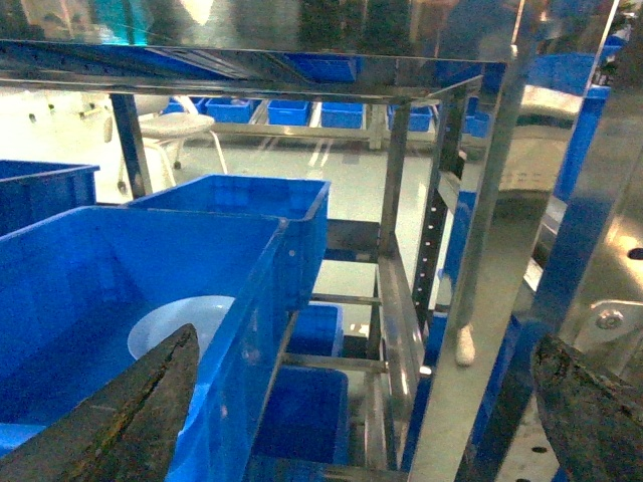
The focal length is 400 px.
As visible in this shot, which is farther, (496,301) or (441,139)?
(441,139)

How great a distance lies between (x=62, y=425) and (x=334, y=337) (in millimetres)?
1084

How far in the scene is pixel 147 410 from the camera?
0.077m

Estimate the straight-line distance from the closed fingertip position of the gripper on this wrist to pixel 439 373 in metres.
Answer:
0.186

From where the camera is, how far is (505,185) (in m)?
0.198

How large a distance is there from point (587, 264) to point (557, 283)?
0.114 feet

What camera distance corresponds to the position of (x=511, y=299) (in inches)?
9.29

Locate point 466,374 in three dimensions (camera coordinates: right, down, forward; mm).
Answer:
(92, 82, 264)

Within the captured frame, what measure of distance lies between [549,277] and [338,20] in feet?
0.753

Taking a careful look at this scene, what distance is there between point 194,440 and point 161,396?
0.194m

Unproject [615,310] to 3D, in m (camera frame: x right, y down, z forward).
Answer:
(0.189, 0.040, 0.262)

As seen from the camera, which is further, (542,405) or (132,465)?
(542,405)

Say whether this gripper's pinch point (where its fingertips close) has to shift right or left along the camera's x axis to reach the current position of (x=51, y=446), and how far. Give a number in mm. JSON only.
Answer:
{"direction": "left", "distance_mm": 52}

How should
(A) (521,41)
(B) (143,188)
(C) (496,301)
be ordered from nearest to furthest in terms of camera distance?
1. (A) (521,41)
2. (C) (496,301)
3. (B) (143,188)

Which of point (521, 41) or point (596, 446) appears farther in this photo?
point (521, 41)

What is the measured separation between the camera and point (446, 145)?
88.0 cm

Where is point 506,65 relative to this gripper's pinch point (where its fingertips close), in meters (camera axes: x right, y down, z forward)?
(0.068, -0.101, 0.069)

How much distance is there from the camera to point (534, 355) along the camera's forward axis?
98mm

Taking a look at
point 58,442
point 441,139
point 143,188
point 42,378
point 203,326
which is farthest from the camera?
point 143,188

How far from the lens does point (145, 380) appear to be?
77 mm

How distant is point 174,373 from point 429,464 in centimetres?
29.1

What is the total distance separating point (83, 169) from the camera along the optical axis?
103.6 centimetres

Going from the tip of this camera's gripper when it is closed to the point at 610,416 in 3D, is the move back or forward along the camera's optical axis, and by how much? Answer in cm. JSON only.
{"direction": "back", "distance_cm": 2.6}

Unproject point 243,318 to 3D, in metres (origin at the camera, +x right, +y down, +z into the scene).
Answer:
(-0.070, 0.059, 0.341)

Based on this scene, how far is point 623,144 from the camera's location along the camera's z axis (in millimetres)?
217

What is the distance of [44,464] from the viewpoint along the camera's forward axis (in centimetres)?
6.0

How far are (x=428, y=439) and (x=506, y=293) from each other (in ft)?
0.454
